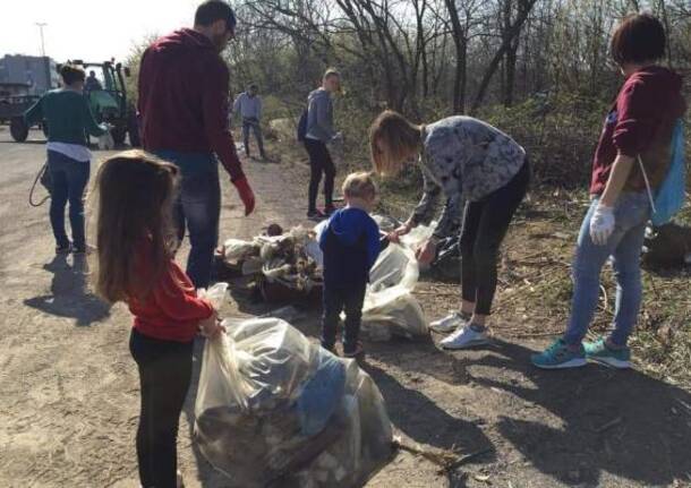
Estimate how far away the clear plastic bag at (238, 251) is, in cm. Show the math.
Edges: (222, 246), (259, 246)
True size ≈ 28.9 cm
Size in the image = 259 - 222 = 37 px
Focal length ≈ 620 px
Depth = focal length × true size / size in the image = 620 × 28.9 / 37 = 484.3 cm
